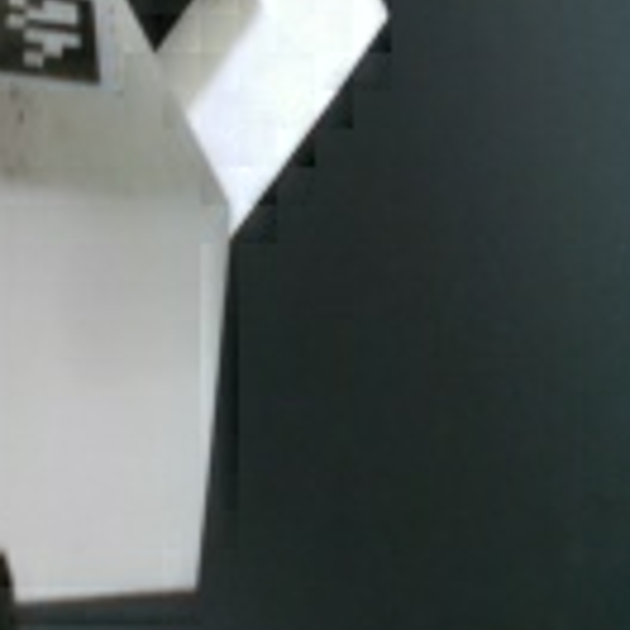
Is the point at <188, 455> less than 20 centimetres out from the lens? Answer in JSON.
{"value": true}
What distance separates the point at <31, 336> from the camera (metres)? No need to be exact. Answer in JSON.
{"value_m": 0.09}
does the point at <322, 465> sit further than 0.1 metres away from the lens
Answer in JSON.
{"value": true}
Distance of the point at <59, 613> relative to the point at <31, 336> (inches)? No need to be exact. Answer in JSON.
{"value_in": 6}
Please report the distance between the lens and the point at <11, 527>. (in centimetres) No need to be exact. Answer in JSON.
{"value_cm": 10}
